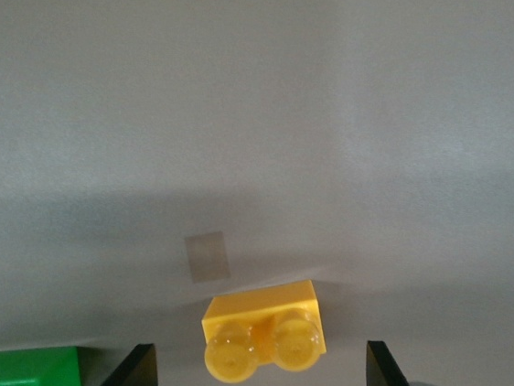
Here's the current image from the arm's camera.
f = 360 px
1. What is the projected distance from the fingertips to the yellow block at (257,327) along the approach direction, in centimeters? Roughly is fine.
around 3 centimeters
